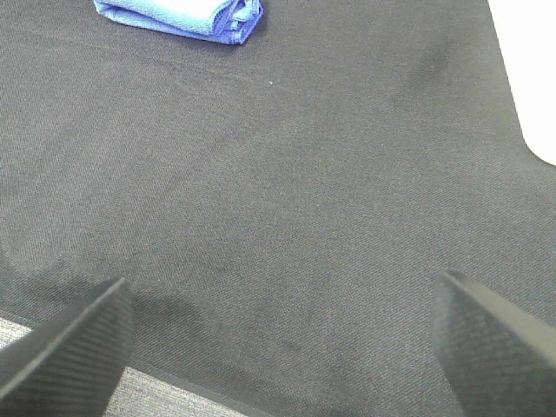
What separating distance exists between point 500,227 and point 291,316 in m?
0.194

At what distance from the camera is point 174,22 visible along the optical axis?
18.40 inches

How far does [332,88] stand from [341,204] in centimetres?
13.7

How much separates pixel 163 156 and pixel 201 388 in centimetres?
20.9

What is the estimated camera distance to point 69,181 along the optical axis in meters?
0.404

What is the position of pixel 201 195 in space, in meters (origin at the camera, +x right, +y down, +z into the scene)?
(-0.069, 0.001, 0.394)

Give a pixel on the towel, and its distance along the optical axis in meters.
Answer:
[181, 14], 0.458 meters

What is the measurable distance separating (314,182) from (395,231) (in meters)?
0.084

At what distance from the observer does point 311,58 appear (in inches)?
18.71

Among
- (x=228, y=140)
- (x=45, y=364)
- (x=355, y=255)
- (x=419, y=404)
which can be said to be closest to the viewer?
(x=45, y=364)

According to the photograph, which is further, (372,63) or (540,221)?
(372,63)

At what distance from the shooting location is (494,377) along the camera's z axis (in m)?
0.090

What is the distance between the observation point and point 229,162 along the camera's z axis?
411 mm

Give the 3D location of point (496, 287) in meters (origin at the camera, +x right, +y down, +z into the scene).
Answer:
(0.173, 0.074, 0.347)

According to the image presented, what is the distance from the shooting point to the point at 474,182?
395 mm

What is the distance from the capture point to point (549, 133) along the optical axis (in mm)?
404

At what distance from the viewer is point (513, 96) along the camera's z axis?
1.446ft

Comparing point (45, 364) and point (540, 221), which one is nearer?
point (45, 364)
